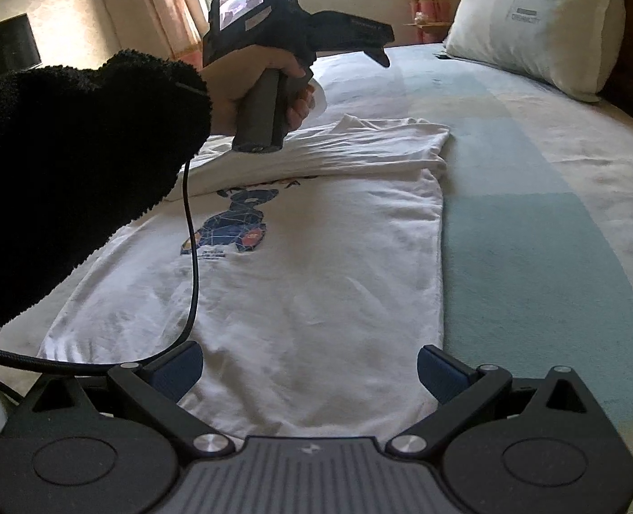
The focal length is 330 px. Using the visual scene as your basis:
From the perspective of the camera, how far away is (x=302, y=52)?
25.8 cm

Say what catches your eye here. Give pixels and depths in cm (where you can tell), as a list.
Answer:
- patchwork pastel bedspread [548,228]: 24.1 cm
- cable [191,247]
- black fuzzy sleeve [66,175]
- white T-shirt [322,283]: 26.1 cm

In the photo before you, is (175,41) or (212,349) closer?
(212,349)

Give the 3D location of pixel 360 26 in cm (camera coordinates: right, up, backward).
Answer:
(4.1, 21.3, -25.6)

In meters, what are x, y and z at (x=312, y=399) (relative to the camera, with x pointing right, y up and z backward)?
(-0.002, -0.085, -0.189)

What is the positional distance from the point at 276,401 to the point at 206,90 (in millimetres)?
213

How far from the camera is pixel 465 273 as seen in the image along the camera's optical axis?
0.760 feet

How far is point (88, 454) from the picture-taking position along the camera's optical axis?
4.2 centimetres

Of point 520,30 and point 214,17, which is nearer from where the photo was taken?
point 214,17

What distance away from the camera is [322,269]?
0.896 ft

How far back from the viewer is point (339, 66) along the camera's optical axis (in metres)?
1.022

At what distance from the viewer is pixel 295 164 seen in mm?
416

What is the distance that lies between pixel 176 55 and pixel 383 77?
2318 millimetres

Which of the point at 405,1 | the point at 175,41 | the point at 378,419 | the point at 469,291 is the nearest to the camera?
the point at 378,419

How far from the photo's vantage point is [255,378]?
205mm

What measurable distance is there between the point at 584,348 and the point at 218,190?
0.442 meters

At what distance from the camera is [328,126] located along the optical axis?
0.517 metres

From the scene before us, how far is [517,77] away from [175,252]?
0.789 m
